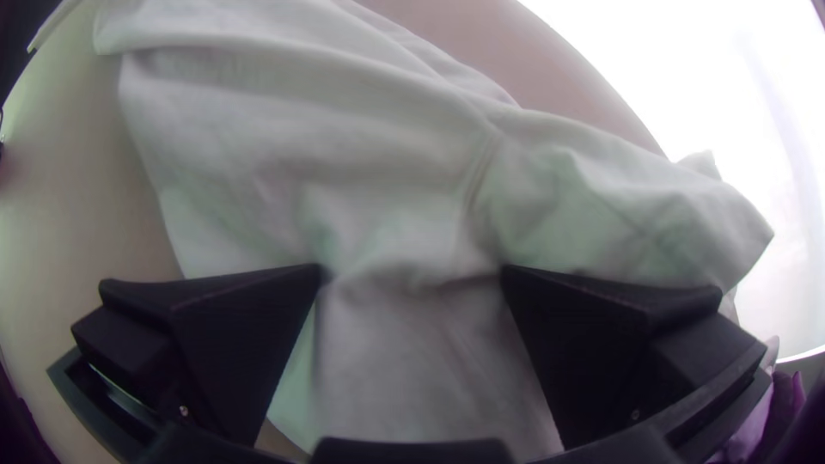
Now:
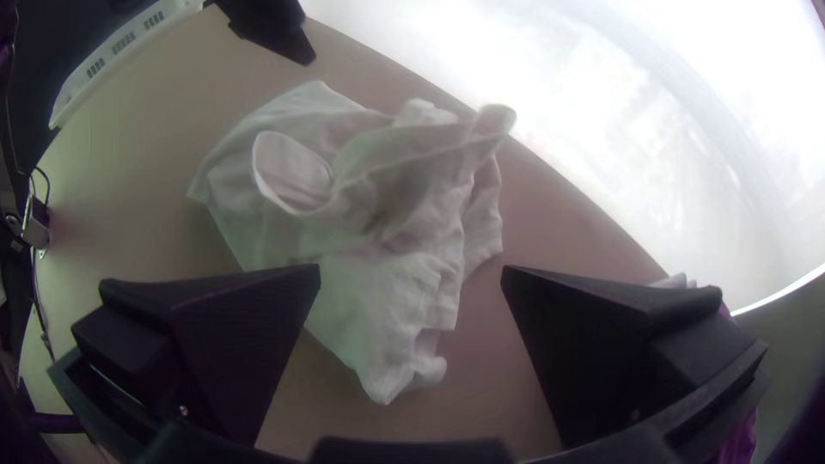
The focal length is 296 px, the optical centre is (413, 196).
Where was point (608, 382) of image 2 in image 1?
on the gripper
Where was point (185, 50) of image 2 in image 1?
out of view
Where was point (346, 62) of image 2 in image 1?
out of view
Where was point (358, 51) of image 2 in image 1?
out of view
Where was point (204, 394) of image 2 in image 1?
on the gripper
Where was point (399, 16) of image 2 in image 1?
out of view
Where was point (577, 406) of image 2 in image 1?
on the gripper
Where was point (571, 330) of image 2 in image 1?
on the gripper
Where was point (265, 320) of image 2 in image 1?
on the gripper
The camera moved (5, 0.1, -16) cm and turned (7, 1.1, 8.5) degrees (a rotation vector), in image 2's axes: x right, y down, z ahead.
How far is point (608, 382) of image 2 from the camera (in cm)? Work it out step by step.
Same point in image 1: it moves with the camera, so can't triangulate
Depth ≈ 4.3 cm
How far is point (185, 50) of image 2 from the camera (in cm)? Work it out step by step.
Same point in image 1: out of view, so can't triangulate
Depth ≈ 39.5 cm
